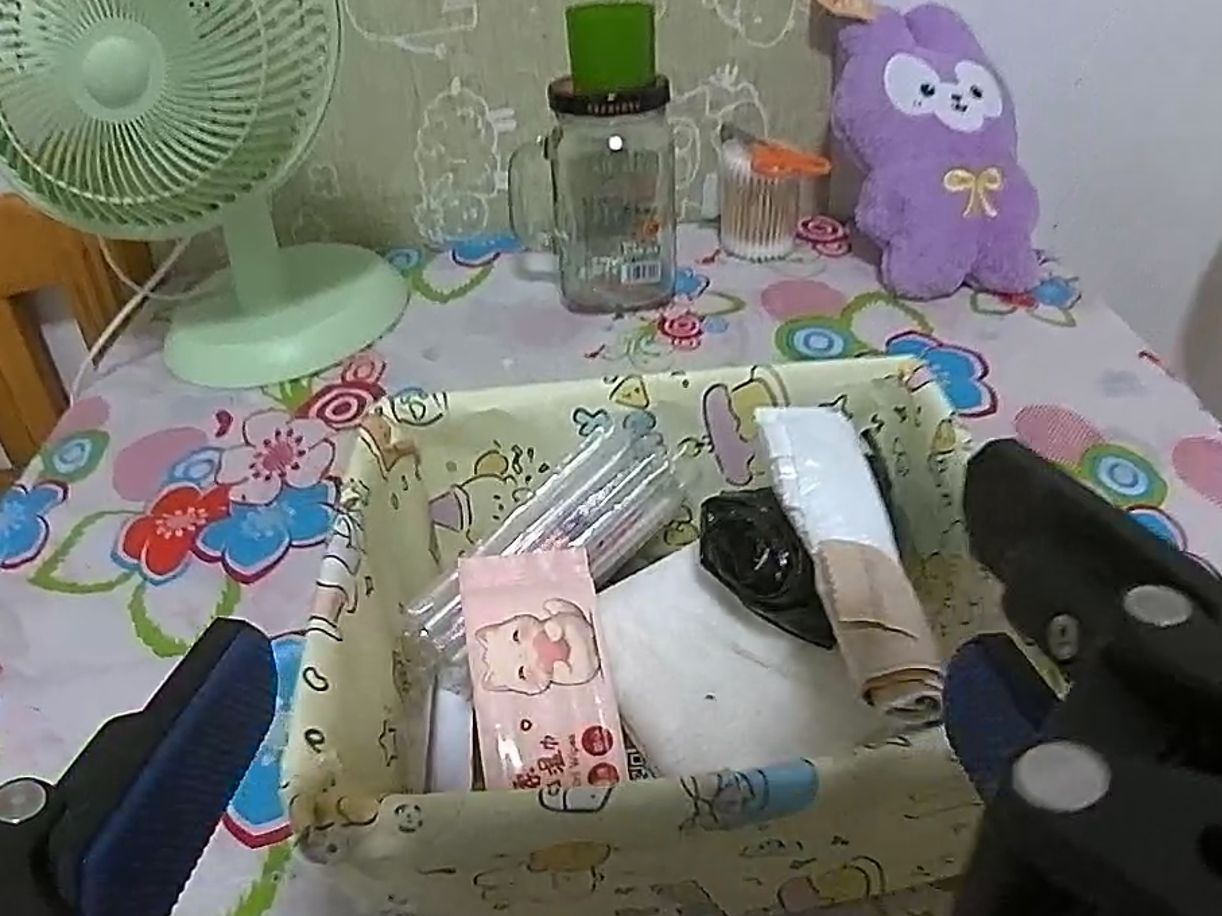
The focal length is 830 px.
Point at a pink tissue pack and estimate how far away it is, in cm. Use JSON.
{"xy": [543, 686], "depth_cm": 22.0}
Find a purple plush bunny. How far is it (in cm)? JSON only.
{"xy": [947, 154], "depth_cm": 49.2}
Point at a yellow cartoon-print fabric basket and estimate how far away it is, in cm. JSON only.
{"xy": [597, 854], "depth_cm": 16.4}
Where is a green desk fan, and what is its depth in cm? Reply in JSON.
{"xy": [152, 86], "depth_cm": 32.7}
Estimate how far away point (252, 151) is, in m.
0.38
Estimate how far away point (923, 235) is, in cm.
49.8
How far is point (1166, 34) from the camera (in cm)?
56.2
